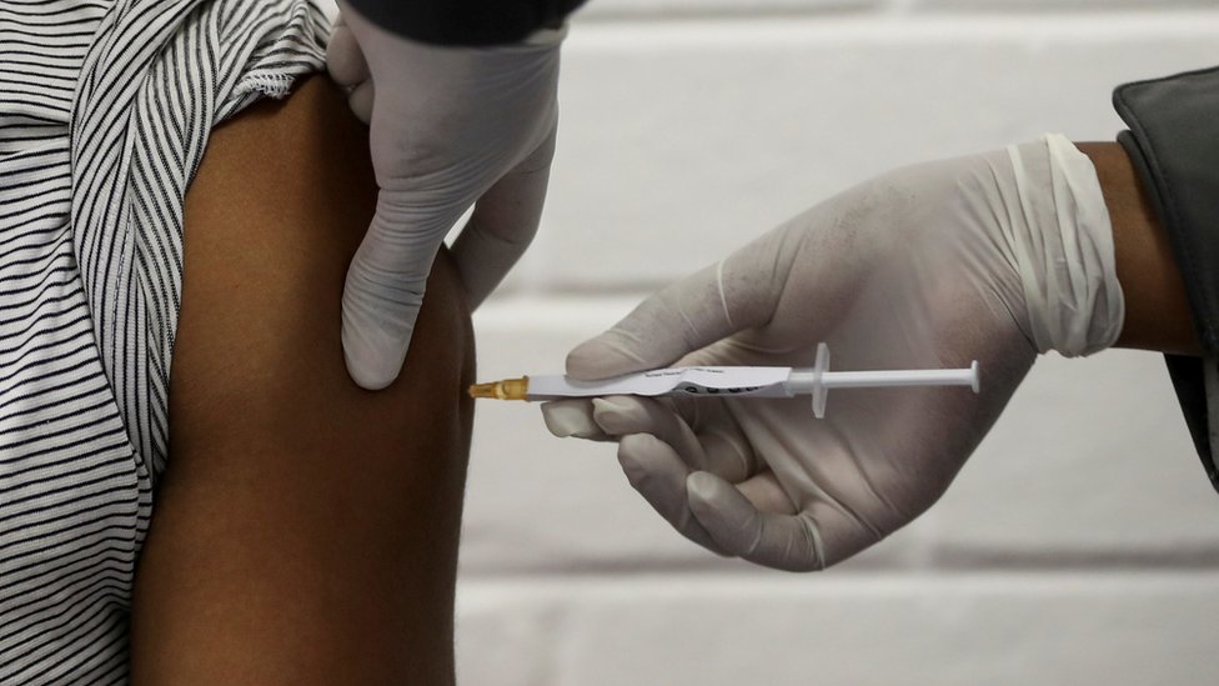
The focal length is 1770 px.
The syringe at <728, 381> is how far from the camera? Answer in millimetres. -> Around 444 mm
